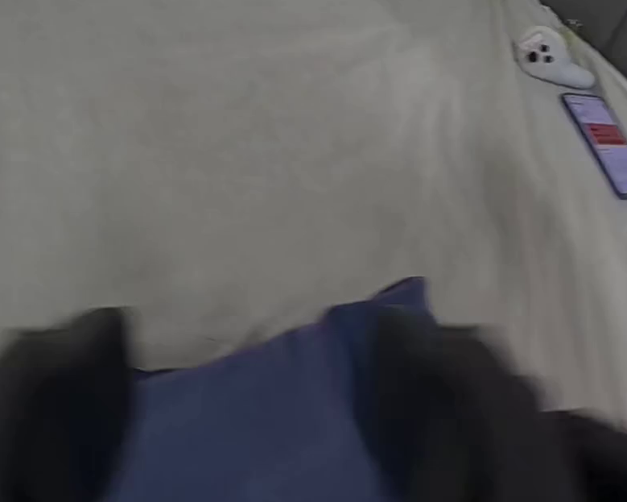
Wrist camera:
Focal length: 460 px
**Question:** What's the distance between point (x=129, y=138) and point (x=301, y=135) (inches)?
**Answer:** They're about 5.4 in apart.

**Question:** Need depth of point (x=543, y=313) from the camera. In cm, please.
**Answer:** Point (x=543, y=313) sits about 34.2 cm away.

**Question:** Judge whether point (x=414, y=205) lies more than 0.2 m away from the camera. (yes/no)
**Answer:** Yes

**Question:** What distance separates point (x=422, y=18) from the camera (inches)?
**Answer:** Looks like 20.0 in.

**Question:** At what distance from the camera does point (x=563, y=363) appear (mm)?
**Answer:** Roughly 325 mm from the viewpoint.

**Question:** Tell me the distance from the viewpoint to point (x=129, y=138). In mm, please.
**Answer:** Roughly 311 mm from the viewpoint.

